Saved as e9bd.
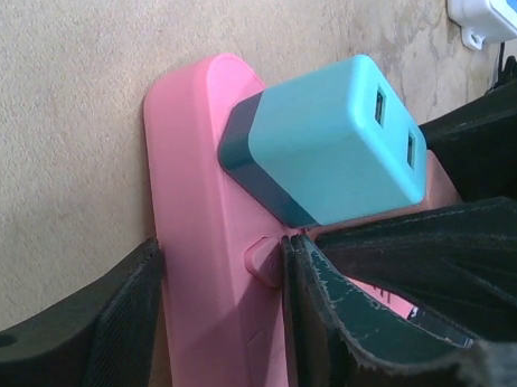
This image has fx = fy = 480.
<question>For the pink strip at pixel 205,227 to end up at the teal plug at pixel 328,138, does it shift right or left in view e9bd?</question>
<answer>right</answer>
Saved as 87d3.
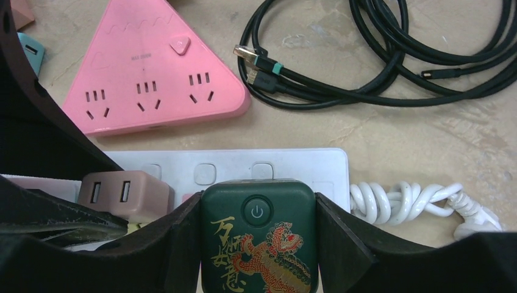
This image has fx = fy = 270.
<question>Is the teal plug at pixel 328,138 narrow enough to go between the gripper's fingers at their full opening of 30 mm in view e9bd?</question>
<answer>nope</answer>
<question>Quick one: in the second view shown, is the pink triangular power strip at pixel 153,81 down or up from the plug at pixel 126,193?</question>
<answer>up</answer>
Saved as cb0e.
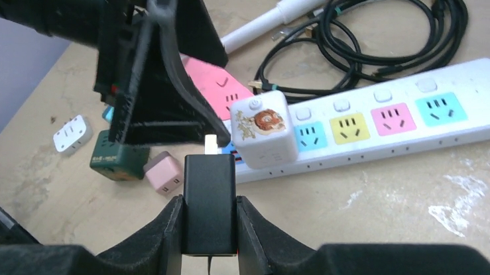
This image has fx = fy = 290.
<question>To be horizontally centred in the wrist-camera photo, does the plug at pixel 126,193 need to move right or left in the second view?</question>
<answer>right</answer>
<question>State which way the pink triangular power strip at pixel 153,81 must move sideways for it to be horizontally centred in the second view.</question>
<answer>right</answer>
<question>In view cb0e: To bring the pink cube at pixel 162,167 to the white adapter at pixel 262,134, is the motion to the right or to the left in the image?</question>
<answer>right</answer>
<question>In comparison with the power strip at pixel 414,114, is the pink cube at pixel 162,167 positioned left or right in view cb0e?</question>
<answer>left</answer>
